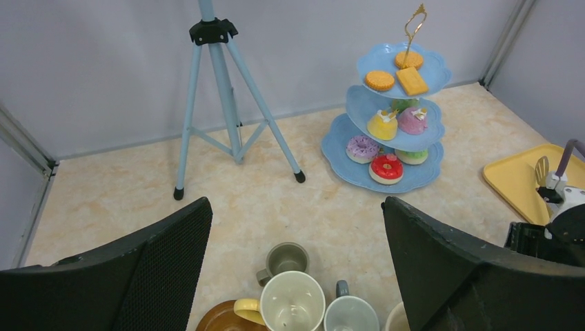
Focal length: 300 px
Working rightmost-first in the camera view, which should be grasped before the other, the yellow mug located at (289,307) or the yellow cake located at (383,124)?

The yellow cake.

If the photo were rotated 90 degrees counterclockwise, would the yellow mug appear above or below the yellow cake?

Below.

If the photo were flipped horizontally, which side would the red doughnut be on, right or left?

Left.

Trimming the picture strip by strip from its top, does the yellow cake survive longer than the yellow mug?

No.

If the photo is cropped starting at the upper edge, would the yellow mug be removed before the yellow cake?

No.

